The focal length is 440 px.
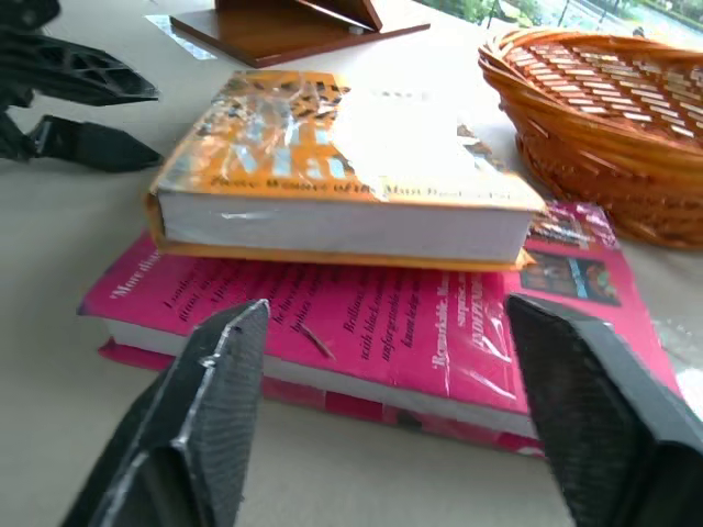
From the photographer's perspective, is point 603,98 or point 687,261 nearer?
point 687,261

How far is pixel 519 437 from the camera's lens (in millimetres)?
144

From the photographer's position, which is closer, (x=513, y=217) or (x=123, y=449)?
(x=123, y=449)

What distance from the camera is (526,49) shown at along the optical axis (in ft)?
1.11

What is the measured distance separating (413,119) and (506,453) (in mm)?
163

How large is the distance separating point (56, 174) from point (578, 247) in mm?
281

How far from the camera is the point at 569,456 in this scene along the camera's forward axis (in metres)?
0.07

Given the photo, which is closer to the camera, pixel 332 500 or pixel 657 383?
pixel 657 383

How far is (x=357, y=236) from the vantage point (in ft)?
0.51

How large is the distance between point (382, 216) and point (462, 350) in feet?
0.18

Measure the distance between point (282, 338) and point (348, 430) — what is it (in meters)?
0.04

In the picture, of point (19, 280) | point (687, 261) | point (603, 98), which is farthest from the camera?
point (603, 98)

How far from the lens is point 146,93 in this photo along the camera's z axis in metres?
0.23

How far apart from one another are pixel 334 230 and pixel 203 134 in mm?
80

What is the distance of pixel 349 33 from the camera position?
0.48 meters

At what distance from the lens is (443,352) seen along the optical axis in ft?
0.49

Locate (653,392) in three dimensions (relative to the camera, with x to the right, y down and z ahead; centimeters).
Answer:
(4.4, 1.9, 6.2)

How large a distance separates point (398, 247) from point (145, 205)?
0.09 metres

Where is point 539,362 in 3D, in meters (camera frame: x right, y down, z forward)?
(0.038, 0.020, 0.085)

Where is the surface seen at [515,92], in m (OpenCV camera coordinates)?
(0.100, -0.102, 0.254)

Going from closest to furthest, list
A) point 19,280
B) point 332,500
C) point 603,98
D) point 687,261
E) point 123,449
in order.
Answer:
point 123,449
point 332,500
point 19,280
point 687,261
point 603,98

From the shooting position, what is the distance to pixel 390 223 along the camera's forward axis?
0.501 ft

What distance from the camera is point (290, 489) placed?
136mm
